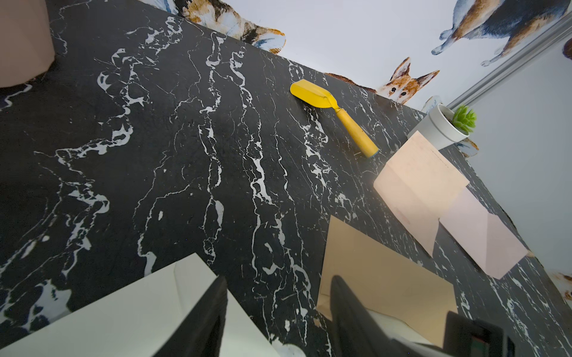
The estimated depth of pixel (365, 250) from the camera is 26.9 centimetres.
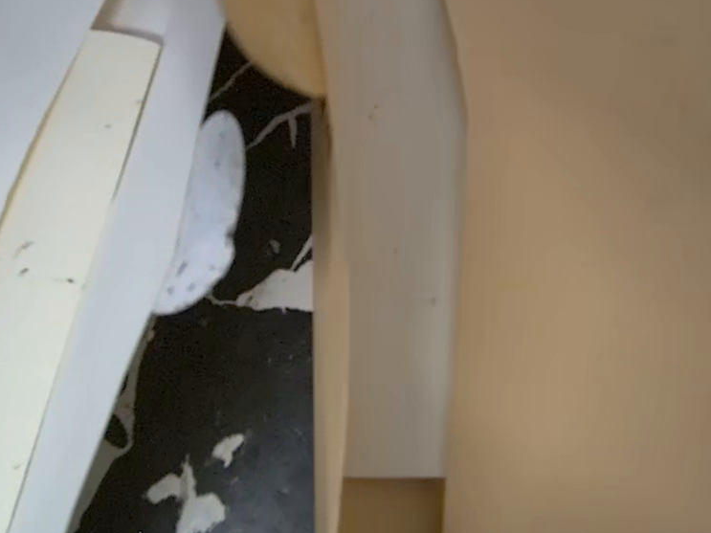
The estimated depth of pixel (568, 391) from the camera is 10.1 centimetres.
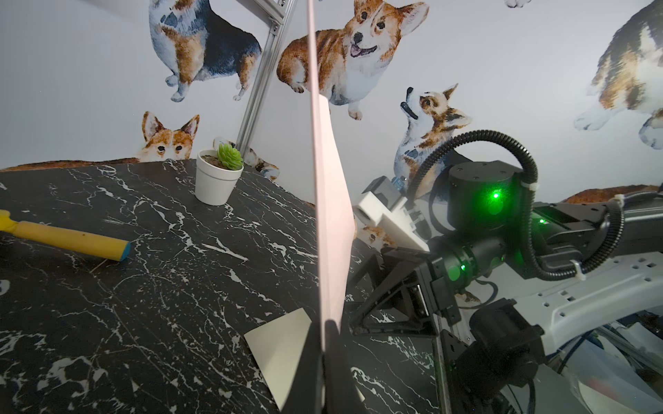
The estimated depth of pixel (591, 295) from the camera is 32.4 centimetres.
